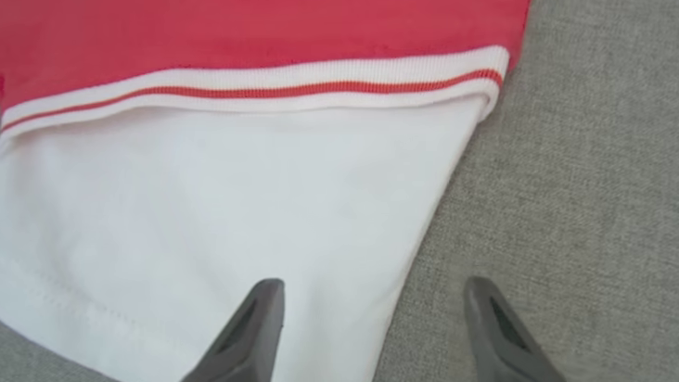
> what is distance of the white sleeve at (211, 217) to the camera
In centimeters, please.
14.0
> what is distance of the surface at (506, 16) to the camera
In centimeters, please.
13.4
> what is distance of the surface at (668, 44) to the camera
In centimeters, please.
13.0
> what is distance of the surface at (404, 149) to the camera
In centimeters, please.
12.8
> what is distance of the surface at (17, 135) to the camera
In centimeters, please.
15.5
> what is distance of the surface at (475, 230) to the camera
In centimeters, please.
12.0
